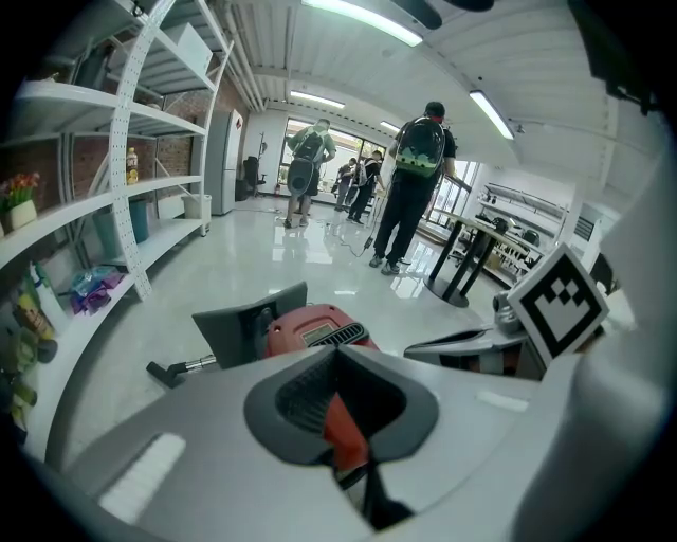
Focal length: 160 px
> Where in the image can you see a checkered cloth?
I can't tell, because I don't see any checkered cloth.
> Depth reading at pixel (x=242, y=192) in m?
Roughly 3.14 m.
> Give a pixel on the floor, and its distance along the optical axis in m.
(x=266, y=266), 1.18 m
